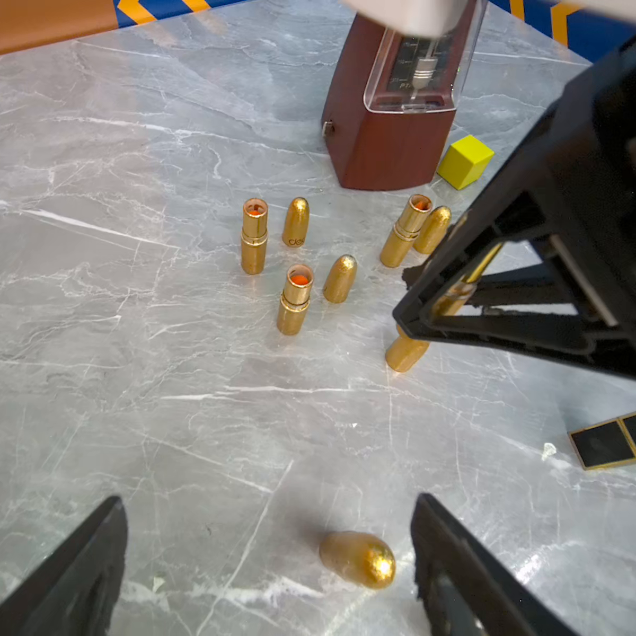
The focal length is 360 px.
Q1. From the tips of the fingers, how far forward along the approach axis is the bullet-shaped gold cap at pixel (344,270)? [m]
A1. 0.169 m

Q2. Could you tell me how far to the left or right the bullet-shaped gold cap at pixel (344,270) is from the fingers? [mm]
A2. 50 mm to the right

